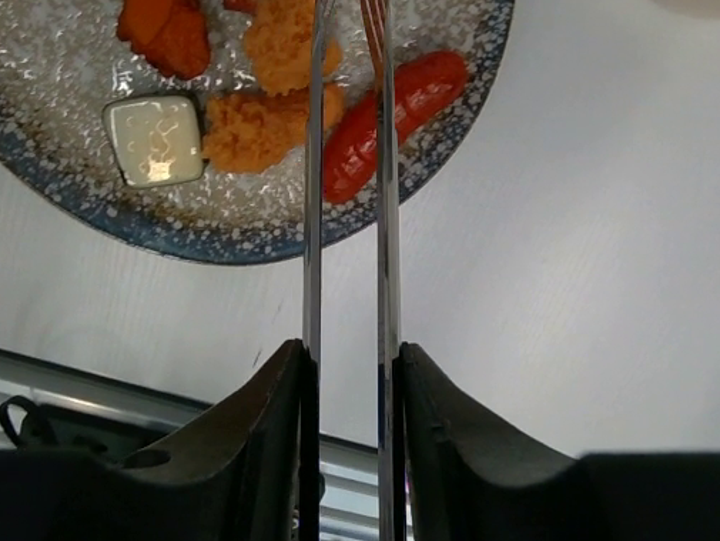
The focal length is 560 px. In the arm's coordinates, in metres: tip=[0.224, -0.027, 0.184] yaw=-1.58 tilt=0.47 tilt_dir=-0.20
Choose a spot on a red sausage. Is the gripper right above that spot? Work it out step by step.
Red sausage: pixel (432, 80)
Going straight down, the gripper lands at: (331, 206)
Error right in the image ≈ 0.046 m
Error up in the image ≈ 0.062 m
Image right, in the arm's axes = (cos(yaw), sin(yaw)) = (cos(-1.58), sin(-1.58)) = (-0.009, -1.000)
Image up, in the arm's axes = (-sin(yaw), cos(yaw)) = (1.000, -0.009)
Move = error right * image right + error up * image up = 0.046 * (-0.009, -1.000) + 0.062 * (1.000, -0.009) = (0.062, -0.047) m
New position = tip + move = (0.224, -0.027) + (0.062, -0.047) = (0.286, -0.074) m
Distance to move = sqrt(0.062^2 + (-0.047)^2) = 0.078 m
Lined up (within 0.02 m)? 0.078 >= 0.02, so no
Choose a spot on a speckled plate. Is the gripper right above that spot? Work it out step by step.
Speckled plate: pixel (10, 13)
Going straight down, the gripper lands at: (331, 206)
Error right in the image ≈ -0.147 m
Error up in the image ≈ 0.090 m
Image right, in the arm's axes = (cos(yaw), sin(yaw)) = (cos(-1.58), sin(-1.58)) = (-0.009, -1.000)
Image up, in the arm's axes = (-sin(yaw), cos(yaw)) = (1.000, -0.009)
Move = error right * image right + error up * image up = -0.147 * (-0.009, -1.000) + 0.090 * (1.000, -0.009) = (0.091, 0.146) m
New position = tip + move = (0.224, -0.027) + (0.091, 0.146) = (0.315, 0.119) m
Distance to move = sqrt(0.091^2 + 0.146^2) = 0.172 m
Lined up (within 0.02 m)? 0.172 >= 0.02, so no
